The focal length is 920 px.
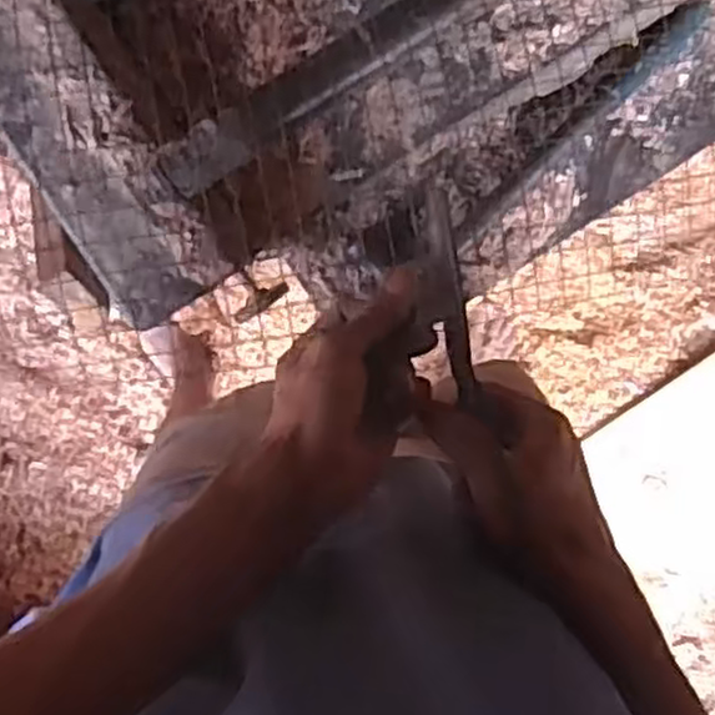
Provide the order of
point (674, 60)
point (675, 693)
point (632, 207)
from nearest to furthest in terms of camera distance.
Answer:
point (675, 693) < point (674, 60) < point (632, 207)

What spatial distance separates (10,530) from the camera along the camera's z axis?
1.36 meters

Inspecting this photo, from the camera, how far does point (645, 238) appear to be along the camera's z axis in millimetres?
1272

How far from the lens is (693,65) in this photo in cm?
71.0

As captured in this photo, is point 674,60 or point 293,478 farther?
point 674,60

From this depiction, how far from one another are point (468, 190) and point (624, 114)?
142 millimetres

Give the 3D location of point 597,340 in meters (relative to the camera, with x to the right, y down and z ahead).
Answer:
(0.342, -0.028, 1.289)

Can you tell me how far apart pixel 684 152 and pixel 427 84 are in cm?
25.2

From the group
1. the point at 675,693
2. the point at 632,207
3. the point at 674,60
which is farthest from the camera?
the point at 632,207

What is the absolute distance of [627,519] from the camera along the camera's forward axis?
1346 mm

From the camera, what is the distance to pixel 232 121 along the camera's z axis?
0.51m

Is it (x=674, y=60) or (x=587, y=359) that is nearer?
(x=674, y=60)

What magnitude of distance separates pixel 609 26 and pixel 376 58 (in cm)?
20.7

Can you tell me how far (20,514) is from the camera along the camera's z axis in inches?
53.47

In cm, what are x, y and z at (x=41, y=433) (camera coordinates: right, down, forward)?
(-44.1, 10.2, 134.2)

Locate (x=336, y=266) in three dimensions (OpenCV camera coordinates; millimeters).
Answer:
(-15, -73, 722)

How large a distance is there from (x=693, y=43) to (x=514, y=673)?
54.2 cm

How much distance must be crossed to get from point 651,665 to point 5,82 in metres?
0.46

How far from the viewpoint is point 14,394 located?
133.5 cm

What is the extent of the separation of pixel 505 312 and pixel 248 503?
2.952 ft

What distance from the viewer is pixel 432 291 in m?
0.72

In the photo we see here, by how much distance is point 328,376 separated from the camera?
0.45 metres
